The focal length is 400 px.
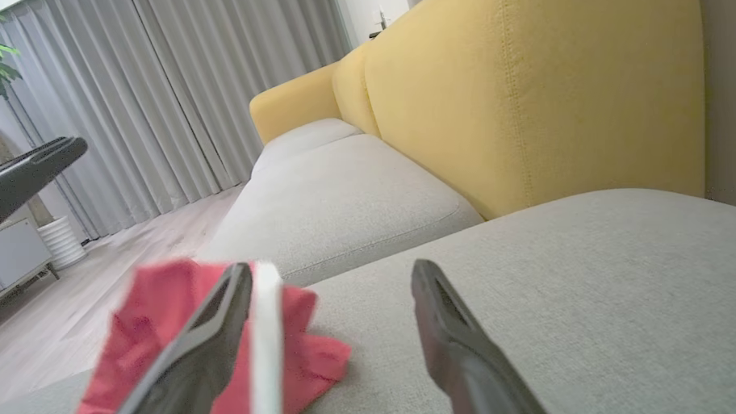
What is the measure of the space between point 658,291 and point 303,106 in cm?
269.4

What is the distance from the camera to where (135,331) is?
28.3 cm

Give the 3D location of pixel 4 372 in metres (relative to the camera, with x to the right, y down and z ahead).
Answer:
(-1.515, 0.684, 1.425)

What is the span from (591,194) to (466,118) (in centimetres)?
27.7

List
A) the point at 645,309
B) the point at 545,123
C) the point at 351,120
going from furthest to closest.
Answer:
the point at 351,120
the point at 545,123
the point at 645,309

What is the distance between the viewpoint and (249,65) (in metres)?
3.471

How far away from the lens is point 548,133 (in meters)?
0.608

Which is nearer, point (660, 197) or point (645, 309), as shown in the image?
point (645, 309)

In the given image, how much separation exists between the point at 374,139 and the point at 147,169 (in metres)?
2.914

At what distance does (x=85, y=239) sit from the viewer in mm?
3512

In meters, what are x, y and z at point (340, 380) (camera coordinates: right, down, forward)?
(-0.021, 0.133, 0.292)

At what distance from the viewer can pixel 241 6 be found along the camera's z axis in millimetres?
3348

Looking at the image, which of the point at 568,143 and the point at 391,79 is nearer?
the point at 568,143

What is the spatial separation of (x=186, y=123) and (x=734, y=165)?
3.653m

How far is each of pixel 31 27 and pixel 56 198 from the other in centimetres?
143.8

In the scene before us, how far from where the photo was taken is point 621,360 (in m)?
0.252

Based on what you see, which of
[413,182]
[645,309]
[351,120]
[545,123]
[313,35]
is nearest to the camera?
[645,309]

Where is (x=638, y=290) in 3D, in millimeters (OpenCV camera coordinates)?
(199, 62, 306)

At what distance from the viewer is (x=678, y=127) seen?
0.628 meters

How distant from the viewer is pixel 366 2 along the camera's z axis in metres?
2.472

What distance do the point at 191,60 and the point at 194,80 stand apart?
156 millimetres

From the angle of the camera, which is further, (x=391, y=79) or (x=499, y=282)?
(x=391, y=79)

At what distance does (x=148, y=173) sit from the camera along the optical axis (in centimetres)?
352.7
